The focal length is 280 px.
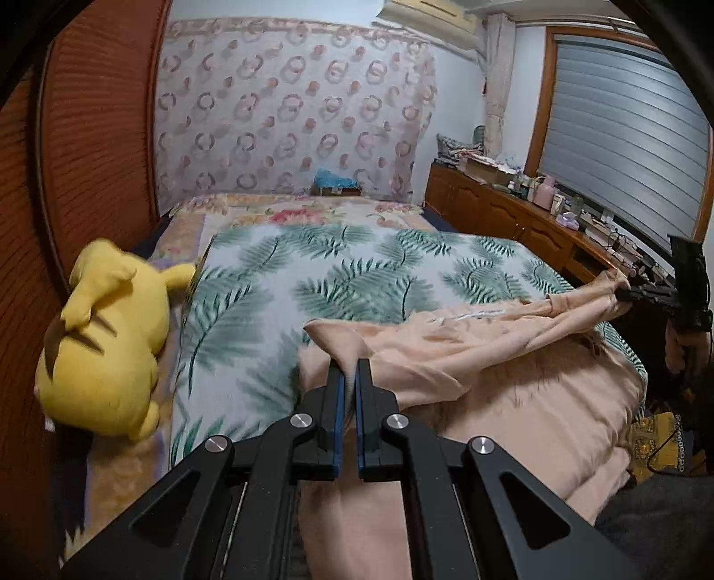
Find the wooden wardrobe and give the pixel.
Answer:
(89,156)

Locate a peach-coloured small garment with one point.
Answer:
(446,343)

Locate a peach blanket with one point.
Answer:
(535,415)

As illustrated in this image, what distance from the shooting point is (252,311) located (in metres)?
0.26

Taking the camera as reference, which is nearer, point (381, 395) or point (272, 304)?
point (381, 395)

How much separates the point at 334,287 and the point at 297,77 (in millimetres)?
1947

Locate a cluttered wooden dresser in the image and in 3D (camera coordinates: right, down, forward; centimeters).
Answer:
(512, 200), at (100.6, -61.8, 143.0)

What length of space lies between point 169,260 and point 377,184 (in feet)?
5.95

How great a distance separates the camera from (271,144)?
1.70 metres

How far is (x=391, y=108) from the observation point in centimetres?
173.9

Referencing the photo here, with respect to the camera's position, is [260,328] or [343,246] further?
[343,246]

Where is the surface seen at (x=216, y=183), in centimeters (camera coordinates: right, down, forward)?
(-98.0, -85.7, 172.5)

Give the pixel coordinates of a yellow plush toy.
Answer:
[106, 343]

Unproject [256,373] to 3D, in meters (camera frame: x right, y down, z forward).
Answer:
(-0.073, 0.057, 0.202)

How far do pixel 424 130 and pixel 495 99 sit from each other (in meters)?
0.70

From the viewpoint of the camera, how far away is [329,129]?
1763 millimetres

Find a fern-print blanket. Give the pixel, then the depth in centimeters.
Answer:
(312, 277), 32.2 centimeters

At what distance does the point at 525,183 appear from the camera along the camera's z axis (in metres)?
1.57

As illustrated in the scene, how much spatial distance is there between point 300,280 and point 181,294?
0.40 meters

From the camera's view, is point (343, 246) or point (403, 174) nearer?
point (343, 246)

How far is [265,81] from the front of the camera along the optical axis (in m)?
1.40

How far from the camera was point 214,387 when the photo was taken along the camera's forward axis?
184 mm

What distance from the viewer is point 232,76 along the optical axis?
1.29m
